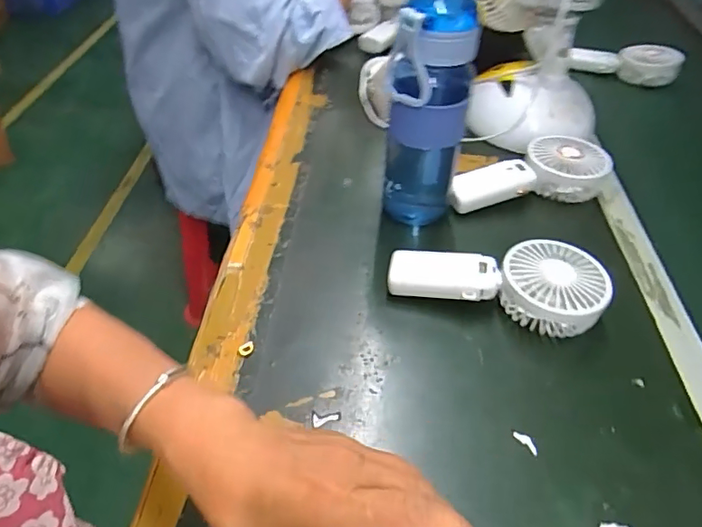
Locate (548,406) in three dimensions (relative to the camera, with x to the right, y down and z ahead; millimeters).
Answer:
(152, 110, 401)

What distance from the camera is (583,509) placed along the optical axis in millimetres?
350

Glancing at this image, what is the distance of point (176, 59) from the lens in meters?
0.852

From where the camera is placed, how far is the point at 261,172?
2.030 ft

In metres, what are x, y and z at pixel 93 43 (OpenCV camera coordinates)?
(-0.985, -0.839, 1.963)

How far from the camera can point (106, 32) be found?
1.957 m

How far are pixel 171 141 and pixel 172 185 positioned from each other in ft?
0.419

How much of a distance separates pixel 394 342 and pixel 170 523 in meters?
0.215

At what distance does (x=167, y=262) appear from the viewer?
144.2 cm

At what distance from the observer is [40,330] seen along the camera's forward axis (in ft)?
1.072

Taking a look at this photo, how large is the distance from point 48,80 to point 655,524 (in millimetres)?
2379

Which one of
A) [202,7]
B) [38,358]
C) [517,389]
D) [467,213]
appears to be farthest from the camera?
[202,7]

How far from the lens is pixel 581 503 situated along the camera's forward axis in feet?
1.156

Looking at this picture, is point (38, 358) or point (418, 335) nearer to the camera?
point (38, 358)

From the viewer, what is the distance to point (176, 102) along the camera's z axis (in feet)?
2.969

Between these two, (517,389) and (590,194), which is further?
(590,194)

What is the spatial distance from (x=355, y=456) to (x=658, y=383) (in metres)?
0.298

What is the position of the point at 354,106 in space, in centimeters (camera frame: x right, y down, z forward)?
(0.4, -23.0, 75.7)

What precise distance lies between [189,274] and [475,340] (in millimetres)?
1134

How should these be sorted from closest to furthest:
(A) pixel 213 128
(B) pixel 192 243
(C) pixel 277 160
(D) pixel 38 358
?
(D) pixel 38 358 → (C) pixel 277 160 → (A) pixel 213 128 → (B) pixel 192 243

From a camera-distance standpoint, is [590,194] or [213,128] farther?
[213,128]

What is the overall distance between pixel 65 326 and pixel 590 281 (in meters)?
0.404

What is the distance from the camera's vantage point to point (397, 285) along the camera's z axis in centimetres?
46.2
